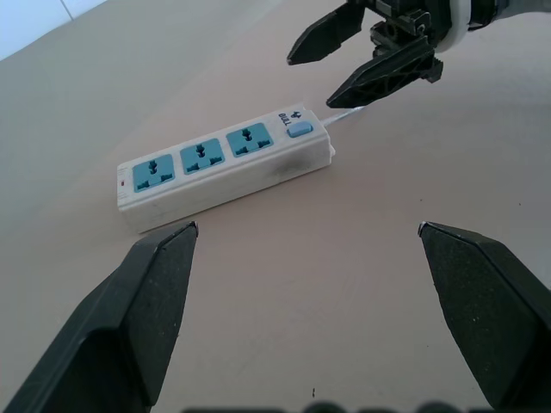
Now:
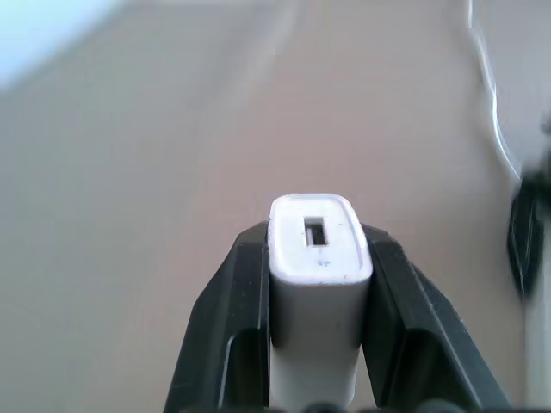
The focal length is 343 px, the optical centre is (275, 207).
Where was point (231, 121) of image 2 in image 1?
[232, 32]
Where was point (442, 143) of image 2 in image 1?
hidden
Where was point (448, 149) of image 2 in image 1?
hidden
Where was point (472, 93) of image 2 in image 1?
hidden
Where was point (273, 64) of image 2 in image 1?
out of view
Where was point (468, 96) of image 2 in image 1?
hidden
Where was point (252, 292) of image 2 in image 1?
on the gripper
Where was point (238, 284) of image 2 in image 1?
on the gripper
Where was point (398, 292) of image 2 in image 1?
on the gripper
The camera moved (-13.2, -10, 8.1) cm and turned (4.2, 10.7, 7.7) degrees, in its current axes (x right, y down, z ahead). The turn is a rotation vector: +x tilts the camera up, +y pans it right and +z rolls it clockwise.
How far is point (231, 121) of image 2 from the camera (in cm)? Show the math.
In image 1: (232, 32)
Lens distortion: small
Corrected for the turn = (232, 32) rotated by (-4.2, -10.7, -7.7) degrees = (145, 67)
Disparity in x = 145 − 231 = -86 px
Pixels from centre = 145 − 275 = -130 px
Depth = (focal length × move right − pixels from centre × move ahead) ÷ disparity = (343 × (-13.2) − (-130) × 8.1) ÷ (-86) = (-4527.6 − (-1053)) ÷ (-86) = -3474.6 ÷ (-86) = 40.4 cm
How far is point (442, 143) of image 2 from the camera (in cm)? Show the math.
In image 1: hidden, so can't triangulate
Estimated depth ≈ 33.9 cm
